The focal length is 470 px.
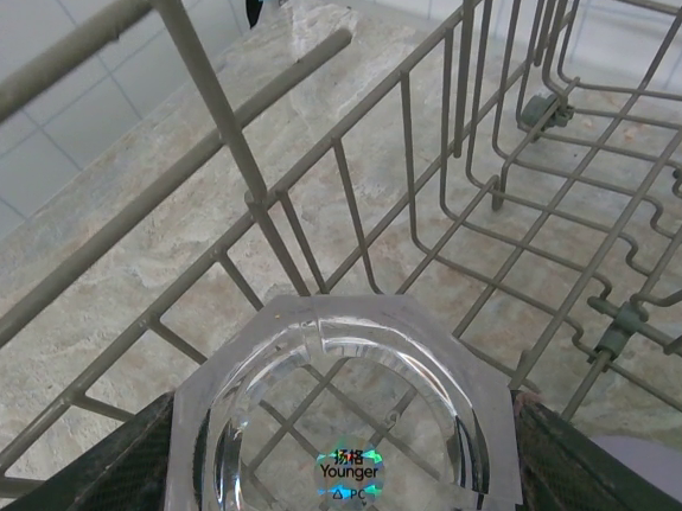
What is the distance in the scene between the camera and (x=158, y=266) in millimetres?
348

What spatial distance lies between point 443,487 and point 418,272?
0.20m

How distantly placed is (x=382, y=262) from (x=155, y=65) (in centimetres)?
34.8

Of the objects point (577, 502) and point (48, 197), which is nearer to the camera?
point (577, 502)

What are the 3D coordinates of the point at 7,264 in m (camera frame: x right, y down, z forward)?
(-0.273, 0.008, 0.372)

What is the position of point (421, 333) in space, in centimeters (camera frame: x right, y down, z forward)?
(1.8, 1.7, 10.3)

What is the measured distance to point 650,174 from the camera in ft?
0.75

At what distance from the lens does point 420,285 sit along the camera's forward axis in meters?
0.31

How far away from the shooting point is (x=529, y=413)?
0.268ft

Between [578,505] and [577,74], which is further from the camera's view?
[577,74]

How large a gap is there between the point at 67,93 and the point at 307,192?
263 millimetres

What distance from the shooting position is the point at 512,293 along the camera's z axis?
29.0 cm

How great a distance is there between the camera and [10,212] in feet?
1.44

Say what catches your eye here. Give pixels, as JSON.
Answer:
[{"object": "clear glass cup", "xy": [342, 426]}]

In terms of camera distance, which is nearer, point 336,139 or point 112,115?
point 336,139

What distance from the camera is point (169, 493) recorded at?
0.08m

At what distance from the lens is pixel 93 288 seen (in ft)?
1.14

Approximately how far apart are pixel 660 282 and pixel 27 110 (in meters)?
0.51
